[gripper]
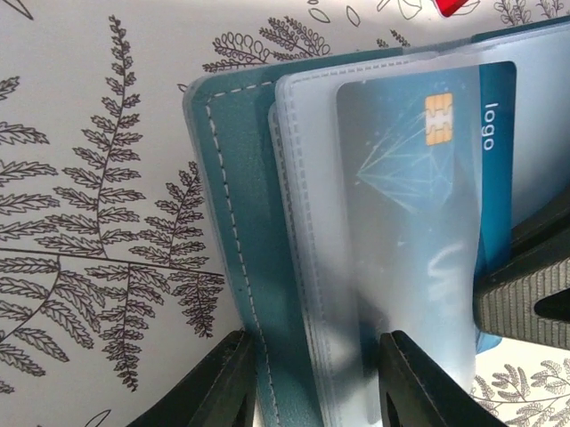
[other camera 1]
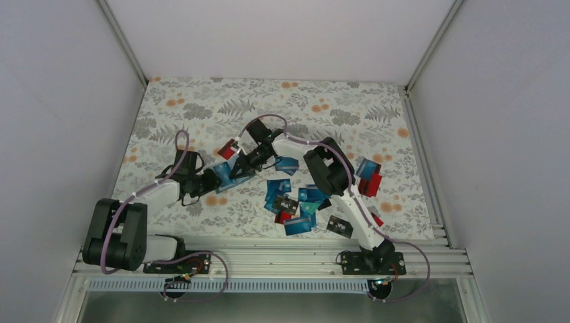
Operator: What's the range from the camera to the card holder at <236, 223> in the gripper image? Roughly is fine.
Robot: 87 millimetres.
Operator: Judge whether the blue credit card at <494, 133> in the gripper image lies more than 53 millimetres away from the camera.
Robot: Yes.
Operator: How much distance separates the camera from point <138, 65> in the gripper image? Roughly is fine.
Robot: 82 millimetres.
